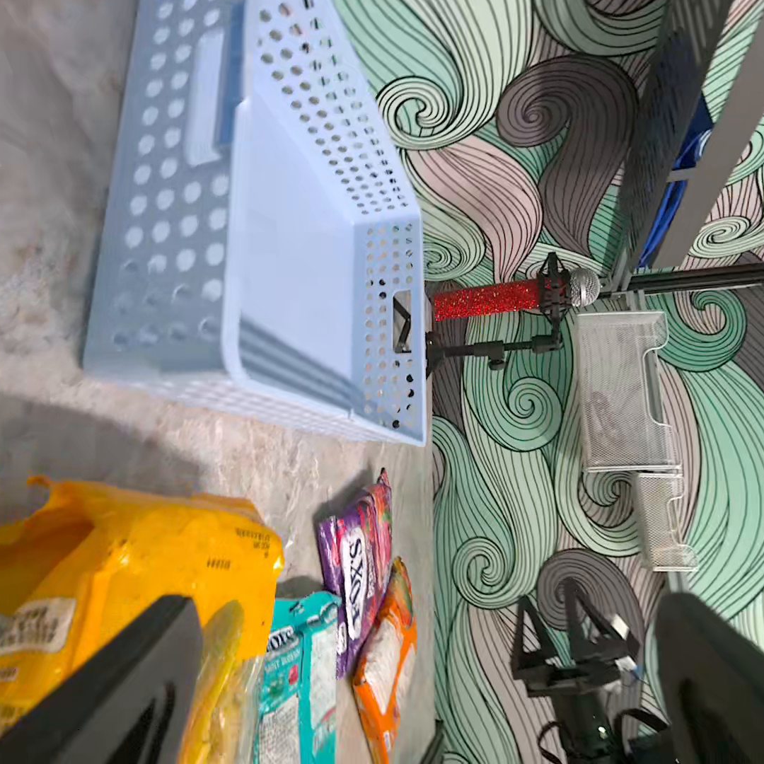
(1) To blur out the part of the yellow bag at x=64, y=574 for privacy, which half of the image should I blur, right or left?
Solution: left
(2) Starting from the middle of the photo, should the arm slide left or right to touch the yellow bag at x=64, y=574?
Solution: left
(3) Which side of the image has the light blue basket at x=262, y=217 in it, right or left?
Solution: left
